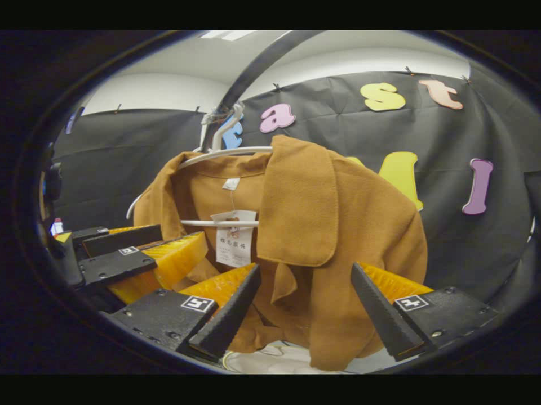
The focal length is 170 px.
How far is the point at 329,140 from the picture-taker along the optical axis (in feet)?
1.974

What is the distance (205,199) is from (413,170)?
624 millimetres

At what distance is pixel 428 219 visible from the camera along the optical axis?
40.1 centimetres

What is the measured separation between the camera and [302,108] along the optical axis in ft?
2.139

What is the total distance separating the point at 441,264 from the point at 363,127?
0.715 meters

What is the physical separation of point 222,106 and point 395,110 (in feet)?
2.107

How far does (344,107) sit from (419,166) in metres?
0.400

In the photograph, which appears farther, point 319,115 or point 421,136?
point 319,115

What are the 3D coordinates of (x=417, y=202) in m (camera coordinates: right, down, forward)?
(0.502, -0.015, 0.426)

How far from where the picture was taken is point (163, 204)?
174mm

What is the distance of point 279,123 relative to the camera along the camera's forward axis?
2.392 ft

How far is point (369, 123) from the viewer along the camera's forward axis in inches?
19.43

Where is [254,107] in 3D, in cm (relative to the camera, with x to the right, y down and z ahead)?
(-12.5, -61.4, 80.8)

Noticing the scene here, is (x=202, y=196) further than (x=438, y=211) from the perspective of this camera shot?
No

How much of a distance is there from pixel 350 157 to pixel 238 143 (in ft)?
1.997

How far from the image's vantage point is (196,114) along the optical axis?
0.854 metres

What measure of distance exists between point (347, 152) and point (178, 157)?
0.575m

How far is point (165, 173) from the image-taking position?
6.92 inches

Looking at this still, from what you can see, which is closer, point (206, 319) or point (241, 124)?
point (206, 319)

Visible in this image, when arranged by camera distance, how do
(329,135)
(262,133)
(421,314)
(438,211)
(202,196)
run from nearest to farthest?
1. (421,314)
2. (202,196)
3. (438,211)
4. (329,135)
5. (262,133)

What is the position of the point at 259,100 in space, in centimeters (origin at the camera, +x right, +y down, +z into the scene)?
(-10.0, -65.3, 77.7)

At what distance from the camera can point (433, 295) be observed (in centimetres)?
4.3

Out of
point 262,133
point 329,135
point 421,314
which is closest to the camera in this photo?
point 421,314
